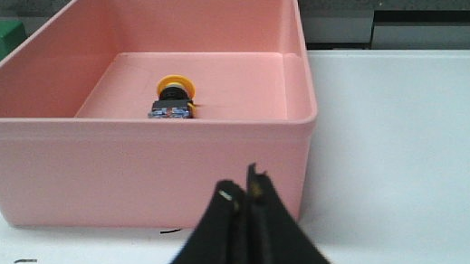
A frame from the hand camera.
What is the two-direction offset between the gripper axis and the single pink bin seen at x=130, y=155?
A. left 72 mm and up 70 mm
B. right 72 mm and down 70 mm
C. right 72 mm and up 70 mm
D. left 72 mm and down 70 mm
D
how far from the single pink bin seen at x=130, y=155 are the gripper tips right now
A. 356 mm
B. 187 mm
B
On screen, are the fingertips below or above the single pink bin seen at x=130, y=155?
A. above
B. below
B
